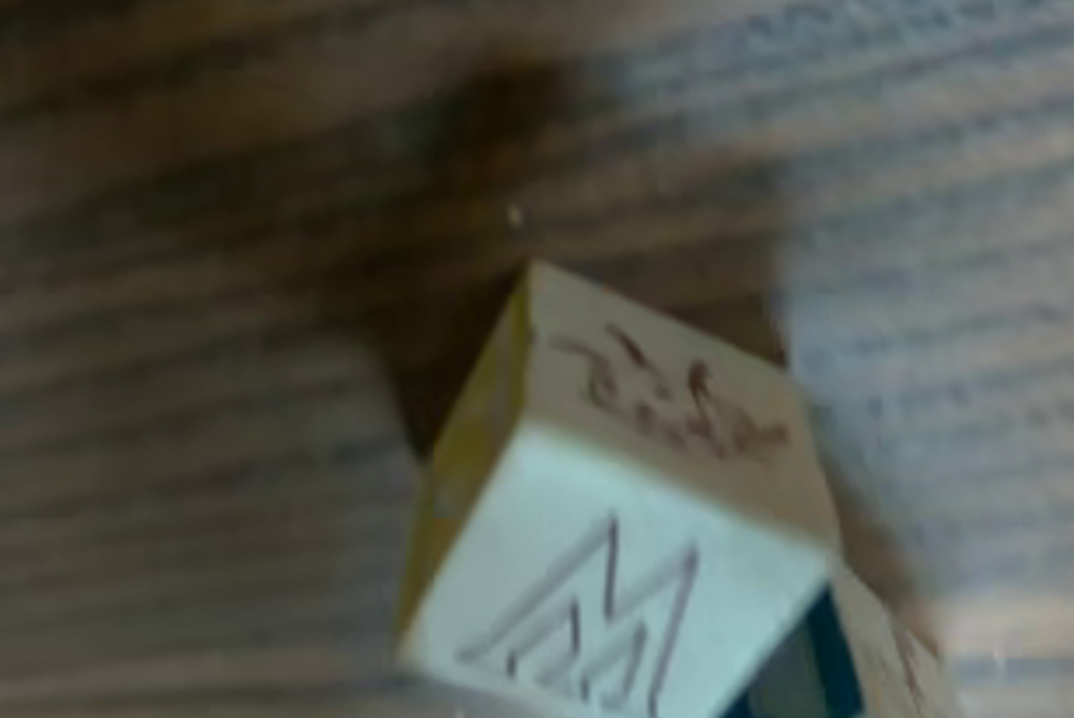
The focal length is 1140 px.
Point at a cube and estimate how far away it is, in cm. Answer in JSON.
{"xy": [624, 541], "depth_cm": 9.5}
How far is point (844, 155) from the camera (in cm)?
10.8
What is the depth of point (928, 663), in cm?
13.9
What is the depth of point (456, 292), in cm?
11.4
